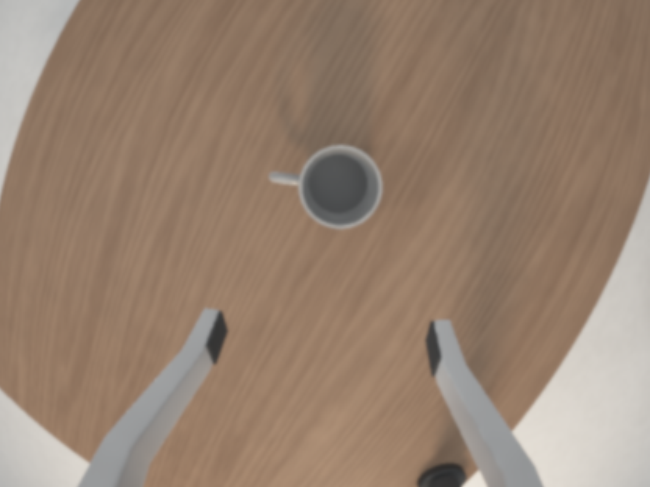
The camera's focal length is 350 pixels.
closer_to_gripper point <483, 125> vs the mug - The mug.
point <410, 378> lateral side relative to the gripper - Right.
